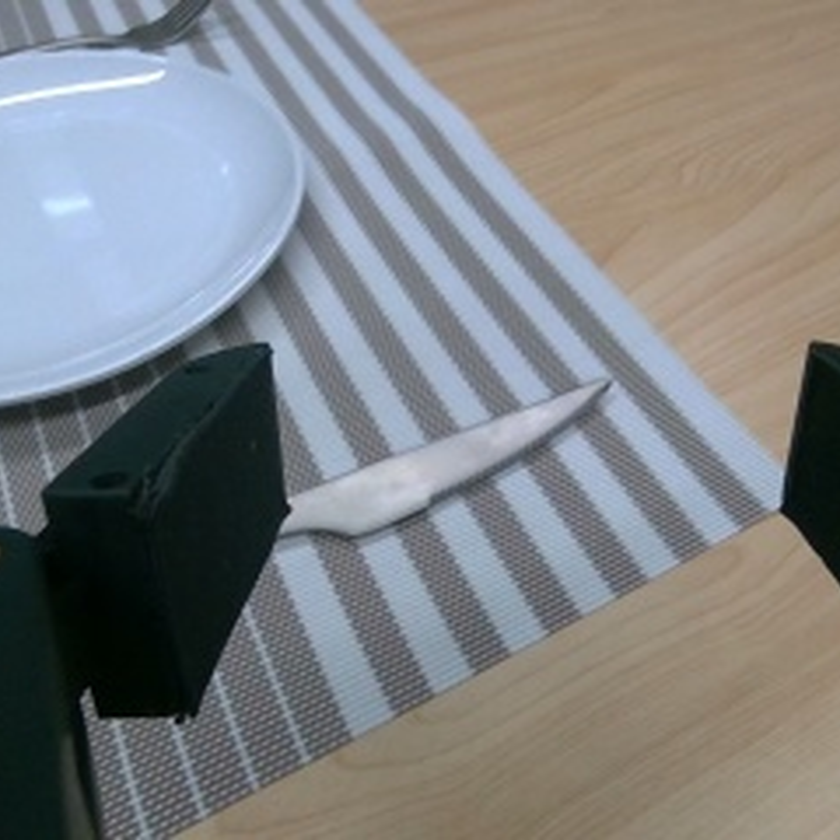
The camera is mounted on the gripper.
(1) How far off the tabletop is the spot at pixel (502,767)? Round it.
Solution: 0 inches.
